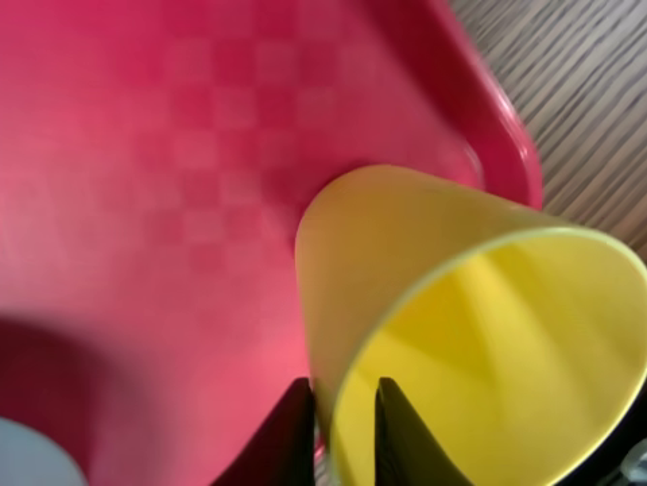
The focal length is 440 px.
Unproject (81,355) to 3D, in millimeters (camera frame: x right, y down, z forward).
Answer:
(-83, 39, 154)

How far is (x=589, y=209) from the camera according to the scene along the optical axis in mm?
180

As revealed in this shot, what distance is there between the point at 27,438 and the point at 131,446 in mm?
35

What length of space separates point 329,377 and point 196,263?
3.36 inches

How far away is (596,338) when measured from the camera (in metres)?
0.100

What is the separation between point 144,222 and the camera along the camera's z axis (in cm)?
14.0

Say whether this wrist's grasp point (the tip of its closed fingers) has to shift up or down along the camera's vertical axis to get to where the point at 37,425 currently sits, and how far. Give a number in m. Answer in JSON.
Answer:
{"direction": "down", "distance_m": 0.032}

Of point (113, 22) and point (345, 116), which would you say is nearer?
point (113, 22)

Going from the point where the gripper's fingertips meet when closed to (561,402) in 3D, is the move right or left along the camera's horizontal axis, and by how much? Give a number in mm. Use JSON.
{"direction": "right", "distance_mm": 55}

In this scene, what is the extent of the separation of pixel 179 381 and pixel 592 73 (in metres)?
0.191

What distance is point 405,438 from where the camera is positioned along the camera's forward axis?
66 mm

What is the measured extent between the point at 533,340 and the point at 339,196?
6.7 cm

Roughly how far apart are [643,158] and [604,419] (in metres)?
0.129

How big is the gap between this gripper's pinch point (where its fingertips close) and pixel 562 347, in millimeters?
58

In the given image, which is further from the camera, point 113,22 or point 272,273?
point 272,273

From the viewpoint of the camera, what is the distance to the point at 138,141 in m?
0.129

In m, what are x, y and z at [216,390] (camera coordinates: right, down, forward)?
(-0.042, 0.058, 0.173)

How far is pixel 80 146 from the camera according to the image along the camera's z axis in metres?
0.127

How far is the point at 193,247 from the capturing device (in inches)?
5.77

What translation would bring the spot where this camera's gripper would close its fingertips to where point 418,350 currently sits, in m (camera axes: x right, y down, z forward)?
(0.026, 0.000, 0.043)

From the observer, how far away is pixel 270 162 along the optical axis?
0.140m

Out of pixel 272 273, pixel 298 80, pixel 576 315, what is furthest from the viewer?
pixel 272 273

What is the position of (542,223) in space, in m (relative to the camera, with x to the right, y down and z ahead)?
(0.037, -0.003, 0.072)

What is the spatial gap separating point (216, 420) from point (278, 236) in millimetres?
84

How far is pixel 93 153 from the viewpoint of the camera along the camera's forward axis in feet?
0.421

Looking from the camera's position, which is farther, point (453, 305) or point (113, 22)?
point (453, 305)

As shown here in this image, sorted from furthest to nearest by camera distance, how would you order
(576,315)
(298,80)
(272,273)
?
(272,273), (298,80), (576,315)
